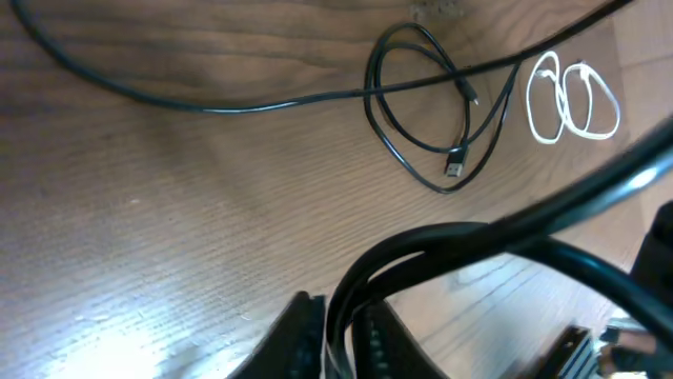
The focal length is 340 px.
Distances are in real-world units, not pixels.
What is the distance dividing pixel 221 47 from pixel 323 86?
7.6 centimetres

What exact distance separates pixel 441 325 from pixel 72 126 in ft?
1.044

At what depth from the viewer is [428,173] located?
0.318 metres

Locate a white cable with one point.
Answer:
(573, 100)

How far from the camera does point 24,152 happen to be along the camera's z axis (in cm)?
15.7

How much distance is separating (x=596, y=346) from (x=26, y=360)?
2.015ft

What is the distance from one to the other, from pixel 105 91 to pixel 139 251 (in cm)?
8.6

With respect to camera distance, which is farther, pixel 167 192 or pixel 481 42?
pixel 481 42

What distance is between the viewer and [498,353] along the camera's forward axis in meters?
0.374

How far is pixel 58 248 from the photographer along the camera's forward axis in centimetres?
16.3

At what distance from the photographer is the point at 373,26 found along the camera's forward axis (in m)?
0.285

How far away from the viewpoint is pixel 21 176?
0.513ft

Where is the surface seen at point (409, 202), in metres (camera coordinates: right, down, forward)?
(0.062, 0.011, 0.302)

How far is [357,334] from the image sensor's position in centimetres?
7.0

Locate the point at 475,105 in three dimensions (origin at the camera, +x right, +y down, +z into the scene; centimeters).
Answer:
(14.6, -9.0, 36.5)

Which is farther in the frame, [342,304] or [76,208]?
[76,208]

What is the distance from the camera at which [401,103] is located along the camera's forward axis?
30.0 centimetres

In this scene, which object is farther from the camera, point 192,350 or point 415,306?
point 415,306
